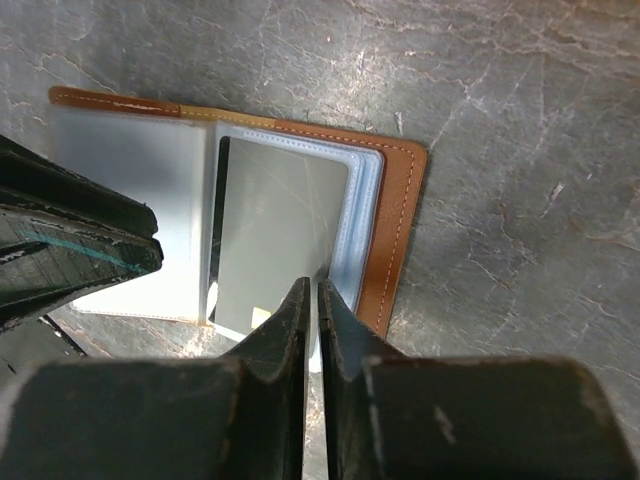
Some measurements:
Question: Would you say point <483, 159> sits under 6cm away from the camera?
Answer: No

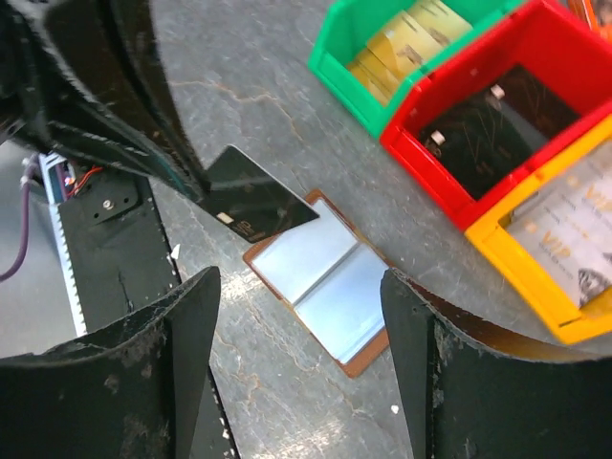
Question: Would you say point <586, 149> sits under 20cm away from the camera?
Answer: No

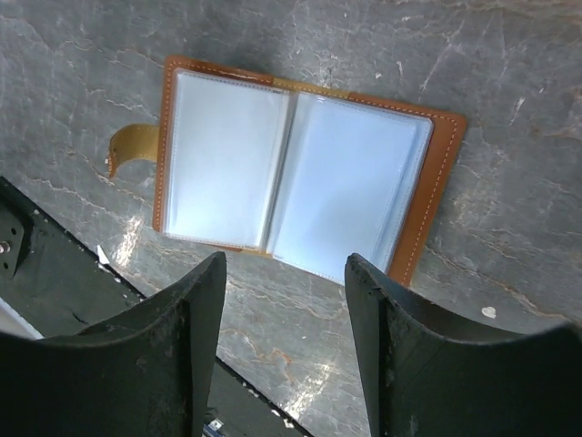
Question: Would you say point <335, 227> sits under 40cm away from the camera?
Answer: Yes

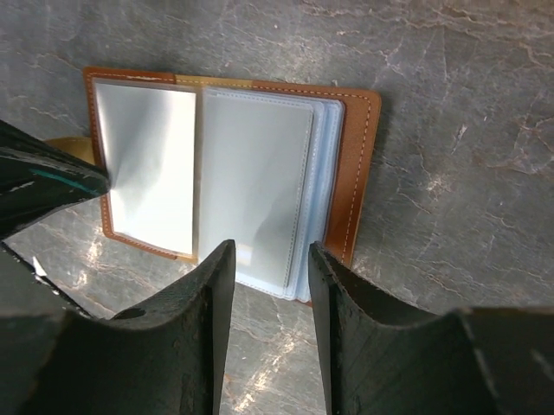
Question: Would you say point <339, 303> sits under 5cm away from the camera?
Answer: No

